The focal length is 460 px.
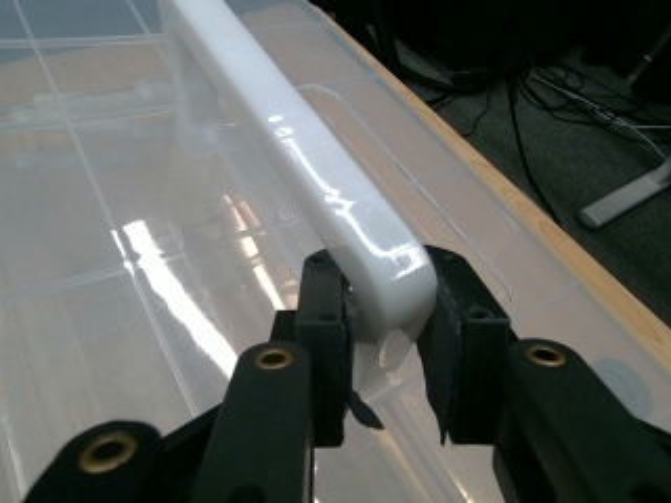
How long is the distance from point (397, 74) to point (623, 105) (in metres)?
0.906

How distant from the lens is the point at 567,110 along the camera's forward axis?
1625mm

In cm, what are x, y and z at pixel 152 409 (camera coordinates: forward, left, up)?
(21.2, 8.5, -7.4)

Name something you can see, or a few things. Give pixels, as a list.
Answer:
- white handle [305, 158]

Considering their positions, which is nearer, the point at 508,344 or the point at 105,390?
the point at 508,344

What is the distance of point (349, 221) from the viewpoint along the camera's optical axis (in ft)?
0.299

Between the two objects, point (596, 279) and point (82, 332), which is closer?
point (82, 332)

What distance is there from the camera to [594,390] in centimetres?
6.2

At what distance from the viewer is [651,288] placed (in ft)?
4.042

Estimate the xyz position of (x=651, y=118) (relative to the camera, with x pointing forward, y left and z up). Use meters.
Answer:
(1.658, -1.171, 0.494)

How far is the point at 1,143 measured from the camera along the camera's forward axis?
0.289 metres

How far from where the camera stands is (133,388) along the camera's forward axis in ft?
0.711

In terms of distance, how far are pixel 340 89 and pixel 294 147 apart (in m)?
0.413

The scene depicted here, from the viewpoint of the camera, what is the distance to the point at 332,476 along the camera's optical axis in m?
0.275

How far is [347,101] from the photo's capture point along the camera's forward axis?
18.71 inches

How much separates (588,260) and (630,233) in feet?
3.736

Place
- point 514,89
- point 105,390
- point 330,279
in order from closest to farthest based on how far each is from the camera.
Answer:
point 330,279, point 105,390, point 514,89

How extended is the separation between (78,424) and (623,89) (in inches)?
82.60
